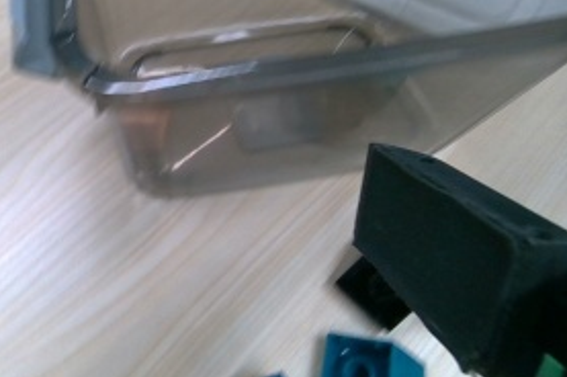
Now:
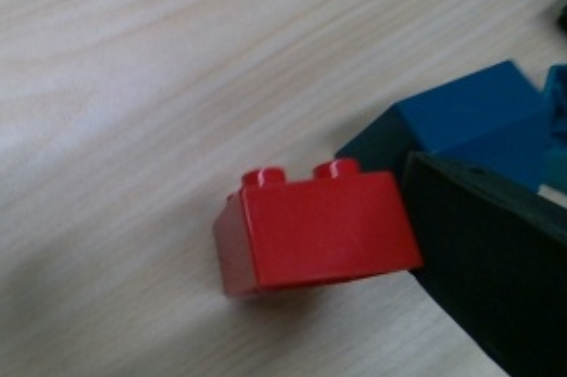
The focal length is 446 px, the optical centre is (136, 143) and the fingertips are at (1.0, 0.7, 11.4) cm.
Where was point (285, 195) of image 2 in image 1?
out of view
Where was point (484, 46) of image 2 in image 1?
[295, 313]
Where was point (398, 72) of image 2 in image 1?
[246, 345]
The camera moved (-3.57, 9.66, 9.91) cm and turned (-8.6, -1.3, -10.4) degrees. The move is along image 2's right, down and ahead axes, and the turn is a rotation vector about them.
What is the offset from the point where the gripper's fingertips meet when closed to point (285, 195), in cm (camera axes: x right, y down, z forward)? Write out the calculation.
Match in image 1: out of view, so can't triangulate
Depth ≈ 8.0 cm
Right of the camera = (x - centre x) * depth / focal length = (285 - 136) * 8.0 / 446 = 2.7 cm
Down from the camera = (y - centre y) * depth / focal length = (195 - 143) * 8.0 / 446 = 0.9 cm
From the fingertips = (right, down, depth) - fingertips = (2.7, 0.9, 8.0) - (1.0, 0.7, 11.4) = (1.7, 0.2, -3.4) cm
Would closing now pinch that exact spot? maybe
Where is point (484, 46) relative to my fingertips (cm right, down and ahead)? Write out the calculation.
Match in image 1: (295, 313)
Lens distortion: small
Corrected for the turn = (295, 313) rotated by (8.6, 1.3, 10.4) degrees = (272, 266)
Disparity in y = 266 - 46 = 220 px
Pixels from centre = 266 - 143 = 123 px
Depth = (focal length * move down - pixels from centre * move ahead) / disparity = (446 * 9.66 - 123 * 9.91) / 220 = (4308.36 - 1218.93) / 220 = 3089.43 / 220 = 14.0 cm
Right of the camera = (x - centre x) * depth / focal length = (484 - 136) * 14.0 / 446 = 10.9 cm
Down from the camera = (y - centre y) * depth / focal length = (46 - 143) * 14.0 / 446 = -3.0 cm
From the fingertips = (right, down, depth) - fingertips = (10.9, -3.0, 14.0) - (1.0, 0.7, 11.4) = (9.9, -3.7, 2.6) cm
Would closing now pinch that exact spot? no
